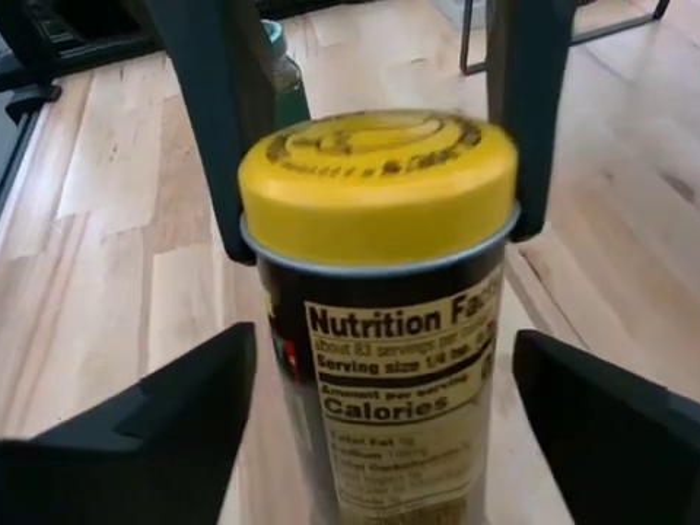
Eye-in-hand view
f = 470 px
(1) Find the left/right offset of the yellow-lid jar at [375, 305] relative to the tips of the gripper. Report lengths in centimeters.
Solution: 0.6 left
